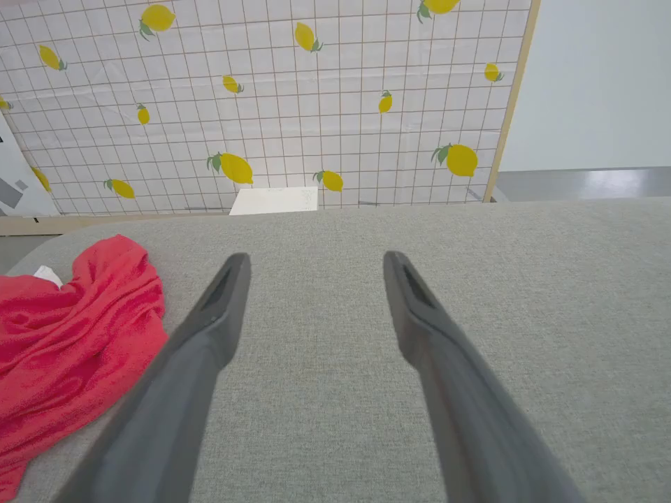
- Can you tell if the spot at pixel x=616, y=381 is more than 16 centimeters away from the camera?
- Yes.
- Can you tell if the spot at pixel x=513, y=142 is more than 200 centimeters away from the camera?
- No.
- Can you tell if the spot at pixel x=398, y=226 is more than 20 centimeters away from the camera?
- Yes.
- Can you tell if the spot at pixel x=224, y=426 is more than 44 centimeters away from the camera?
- No.
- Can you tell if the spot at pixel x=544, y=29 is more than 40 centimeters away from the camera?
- Yes.
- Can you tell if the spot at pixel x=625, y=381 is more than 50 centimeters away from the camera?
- No.
